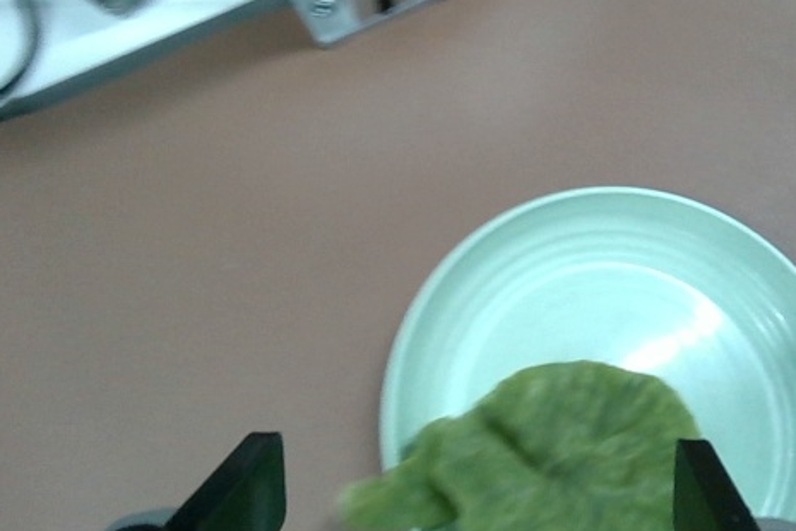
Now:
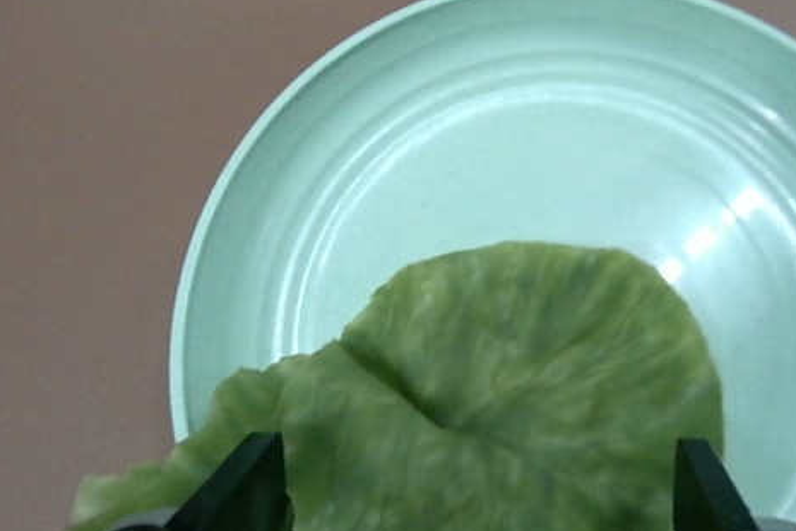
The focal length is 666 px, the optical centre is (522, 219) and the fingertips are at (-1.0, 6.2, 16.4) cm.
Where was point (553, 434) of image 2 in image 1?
[604, 485]
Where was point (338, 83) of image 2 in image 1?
[487, 245]
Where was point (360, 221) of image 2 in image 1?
[493, 332]
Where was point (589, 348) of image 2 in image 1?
[629, 436]
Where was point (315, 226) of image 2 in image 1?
[468, 333]
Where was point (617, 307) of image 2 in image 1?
[649, 412]
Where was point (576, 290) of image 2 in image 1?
[624, 398]
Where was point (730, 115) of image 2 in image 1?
[721, 280]
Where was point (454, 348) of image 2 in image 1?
[547, 423]
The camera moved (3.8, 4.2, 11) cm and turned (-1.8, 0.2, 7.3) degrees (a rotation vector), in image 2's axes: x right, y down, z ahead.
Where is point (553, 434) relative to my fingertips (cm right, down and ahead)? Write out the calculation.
Same point in image 1: (604, 485)
Lens distortion: small
Without the rotation = (604, 485) rotated by (1.8, -0.2, -7.3) degrees = (632, 449)
Parallax in x = 632 - 553 = 79 px
Pixels from centre = 632 - 522 = 110 px
Depth = (focal length × move right - pixels from centre × move ahead) / parallax = (666 × 3.8 - 110 × 11) / 79 = (2530.8 - 1210) / 79 = 1320.8 / 79 = 16.7 cm
Right of the camera = (x - centre x) × depth / focal length = (553 - 522) × 16.7 / 666 = 0.8 cm
Down from the camera = (y - centre y) × depth / focal length = (434 - 219) × 16.7 / 666 = 5.4 cm
Offset = (right, down, depth) - fingertips = (0.8, 5.4, 16.7) - (-1.0, 6.2, 16.4) = (1.8, -0.8, 0.3) cm
Between the fingers? yes
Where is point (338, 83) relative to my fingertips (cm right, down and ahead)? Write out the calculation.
Same point in image 1: (487, 245)
Lens distortion: small
Without the rotation = (487, 245) rotated by (1.8, -0.2, -7.3) degrees = (487, 229)
Parallax in x = 487 - 338 = 149 px
Pixels from centre = 487 - 522 = -35 px
Depth = (focal length × move right - pixels from centre × move ahead) / parallax = (666 × 3.8 - (-35) × 11) / 149 = (2530.8 - (-385)) / 149 = 2915.8 / 149 = 19.6 cm
Right of the camera = (x - centre x) × depth / focal length = (338 - 522) × 19.6 / 666 = -5.4 cm
Down from the camera = (y - centre y) × depth / focal length = (83 - 219) × 19.6 / 666 = -4.0 cm
Offset = (right, down, depth) - fingertips = (-5.4, -4.0, 19.6) - (-1.0, 6.2, 16.4) = (-4.4, -10.2, 3.2) cm
Between the fingers? no
